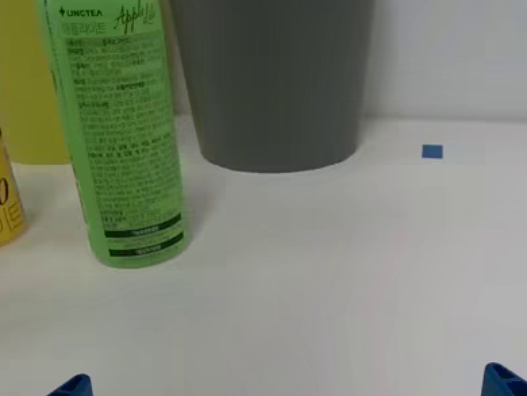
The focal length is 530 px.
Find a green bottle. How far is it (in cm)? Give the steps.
Position in the image: (111, 80)
Endpoints: (53, 82), (167, 59)
Apparent size = √((167 - 53)² + (82 - 59)²) = 116 px
Actual size ≈ 6.2 cm
Distance from the camera = focal length · actual size / apparent size = 530 · 6.2 / 116 = 28.3 cm
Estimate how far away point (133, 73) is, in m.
0.28
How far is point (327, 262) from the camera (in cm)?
33.0
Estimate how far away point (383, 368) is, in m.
0.25
